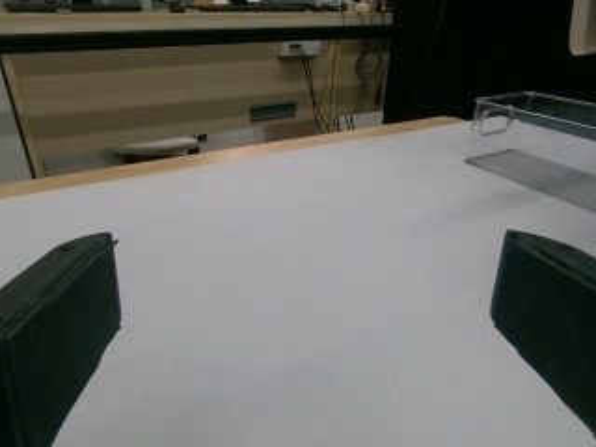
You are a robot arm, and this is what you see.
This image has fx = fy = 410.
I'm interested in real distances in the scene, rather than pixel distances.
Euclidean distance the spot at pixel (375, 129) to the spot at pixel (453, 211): 32.7 cm
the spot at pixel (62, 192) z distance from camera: 37.8 cm
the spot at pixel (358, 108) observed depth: 184.4 cm
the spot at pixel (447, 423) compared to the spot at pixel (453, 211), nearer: the spot at pixel (447, 423)
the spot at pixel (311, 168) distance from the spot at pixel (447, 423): 31.8 cm
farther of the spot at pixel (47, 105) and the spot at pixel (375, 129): the spot at pixel (47, 105)
